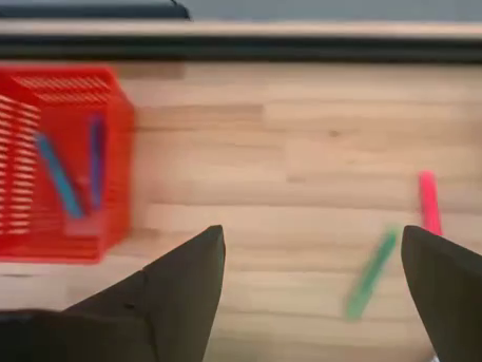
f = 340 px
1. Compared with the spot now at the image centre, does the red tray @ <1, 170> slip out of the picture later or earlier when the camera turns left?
later
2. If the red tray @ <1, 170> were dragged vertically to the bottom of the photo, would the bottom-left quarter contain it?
yes
